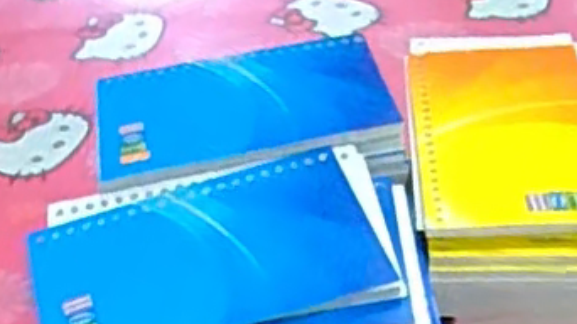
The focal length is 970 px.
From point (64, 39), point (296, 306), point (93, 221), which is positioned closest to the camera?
point (296, 306)

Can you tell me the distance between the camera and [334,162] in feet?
1.330

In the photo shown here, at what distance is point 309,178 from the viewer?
40.1 cm

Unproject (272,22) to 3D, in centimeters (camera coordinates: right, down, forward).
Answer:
(-1.3, -11.4, 80.8)

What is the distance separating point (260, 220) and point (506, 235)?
98 millimetres

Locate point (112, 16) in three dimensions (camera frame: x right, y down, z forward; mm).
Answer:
(-152, -125, 839)

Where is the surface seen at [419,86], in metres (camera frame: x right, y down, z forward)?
(0.061, -0.035, 0.459)

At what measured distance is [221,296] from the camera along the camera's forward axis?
36.1 cm

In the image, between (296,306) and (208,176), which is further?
(208,176)

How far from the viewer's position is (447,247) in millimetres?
389

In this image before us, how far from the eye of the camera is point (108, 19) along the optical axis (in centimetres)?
83.9

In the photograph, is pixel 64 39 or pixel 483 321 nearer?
pixel 483 321

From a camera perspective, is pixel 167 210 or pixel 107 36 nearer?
pixel 167 210

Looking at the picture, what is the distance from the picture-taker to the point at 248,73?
1.501 ft

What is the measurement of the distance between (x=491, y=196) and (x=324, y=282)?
0.080m

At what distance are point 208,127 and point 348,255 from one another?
0.099m

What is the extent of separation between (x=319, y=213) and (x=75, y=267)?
0.098 meters

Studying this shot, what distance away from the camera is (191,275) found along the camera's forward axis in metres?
0.367

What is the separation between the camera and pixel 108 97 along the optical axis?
0.449 meters

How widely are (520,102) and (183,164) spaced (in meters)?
0.155

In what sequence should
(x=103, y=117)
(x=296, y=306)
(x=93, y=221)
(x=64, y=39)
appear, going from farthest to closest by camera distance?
(x=64, y=39)
(x=103, y=117)
(x=93, y=221)
(x=296, y=306)

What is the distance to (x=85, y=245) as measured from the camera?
38.1 cm

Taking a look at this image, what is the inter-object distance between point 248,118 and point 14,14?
1.621 feet
